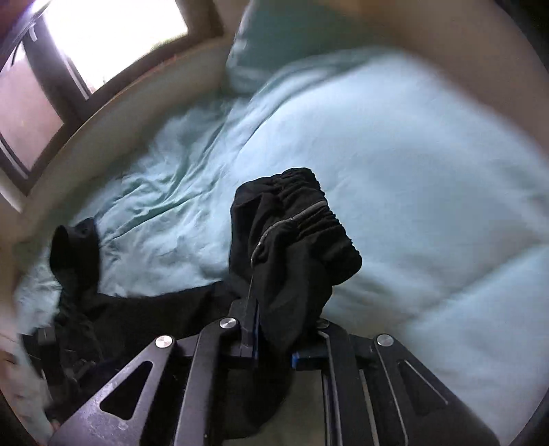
Operator: Compared with the point at <392, 208>, is the point at <213, 114> closer to the camera? Return JSON.
Robot: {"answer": false}
Operator: please estimate depth for the point at <320, 158>
Give it in centimeters. Return JSON.
Robot: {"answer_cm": 20.1}
Operator: From where the camera stands, is the point at <180, 232> or the point at <277, 169> closer? Return JSON.
Robot: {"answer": "point at <277, 169>"}
Operator: Report the point-to-point distance between the point at <213, 114> and the point at <277, 169>. Give it in centimeters. Return JSON.
Robot: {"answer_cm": 34.7}
Operator: What's the z-distance of the point at <333, 59> from the camera in centimeters? Return JSON.
Robot: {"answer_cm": 23.8}
Operator: What's the depth to the point at <261, 168> in centimeters? Return JSON.
Robot: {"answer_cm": 26.0}
